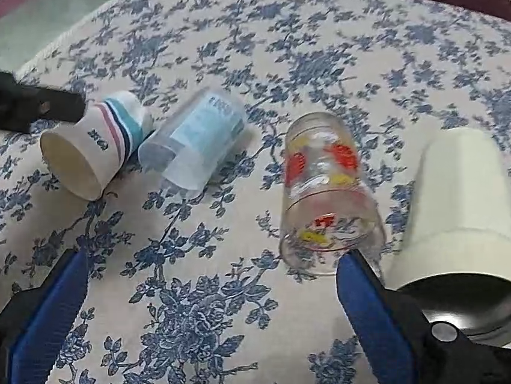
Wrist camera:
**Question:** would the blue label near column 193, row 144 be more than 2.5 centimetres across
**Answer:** Yes.

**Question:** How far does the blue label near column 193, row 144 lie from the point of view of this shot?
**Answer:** 26.7 centimetres.

